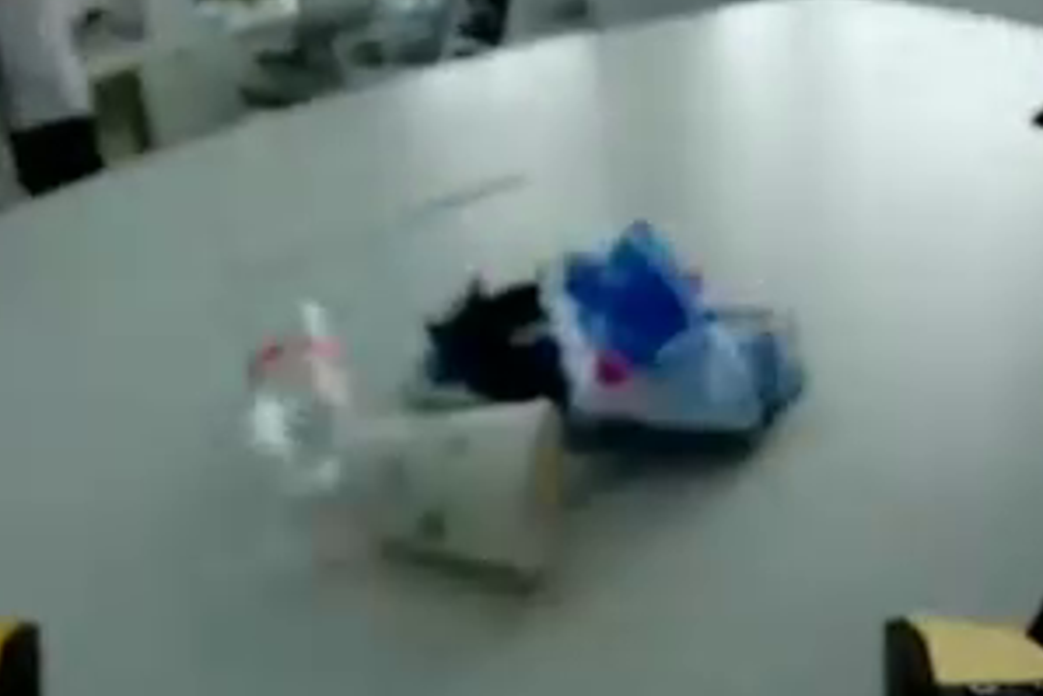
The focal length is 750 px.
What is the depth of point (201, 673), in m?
0.267
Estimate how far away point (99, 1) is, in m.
4.992
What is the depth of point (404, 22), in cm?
277.2
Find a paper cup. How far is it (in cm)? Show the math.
Location: (449, 484)
Opposite edges: (453, 414), (453, 561)
Size in the image = 561 - 414 = 147 px
Physical size ~ 5.8 cm
Depth = focal length * physical size / size in the image = 750 * 5.8 / 147 = 29.6 cm
